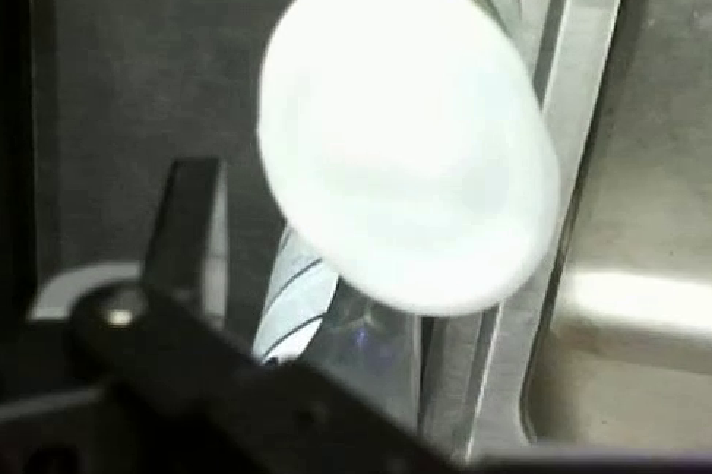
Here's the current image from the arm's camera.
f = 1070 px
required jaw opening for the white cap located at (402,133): 2.5 in
